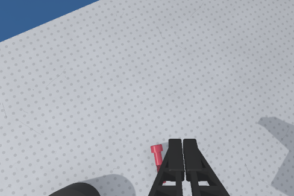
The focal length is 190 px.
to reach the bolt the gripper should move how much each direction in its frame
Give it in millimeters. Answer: 22 mm to the left / 84 mm down / 81 mm forward
